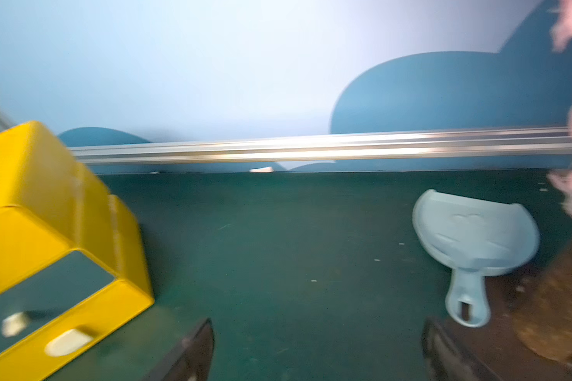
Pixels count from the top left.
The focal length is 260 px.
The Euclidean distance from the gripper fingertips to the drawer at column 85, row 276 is 35 cm.
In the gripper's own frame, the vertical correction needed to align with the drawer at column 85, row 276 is 13 cm down.
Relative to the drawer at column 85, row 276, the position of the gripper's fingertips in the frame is lower.
